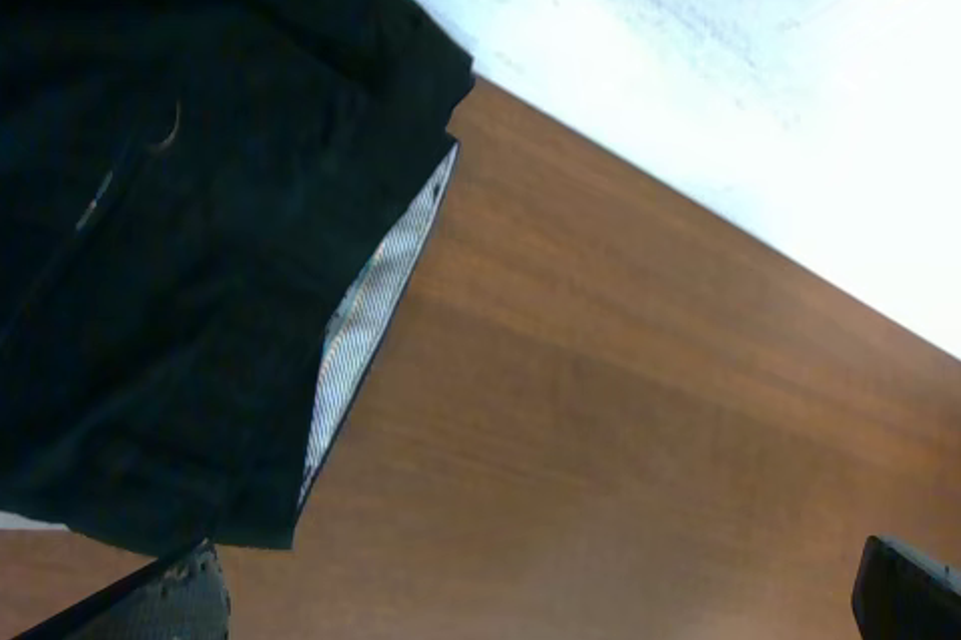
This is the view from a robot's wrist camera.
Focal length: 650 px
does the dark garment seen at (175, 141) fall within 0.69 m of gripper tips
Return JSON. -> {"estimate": true}
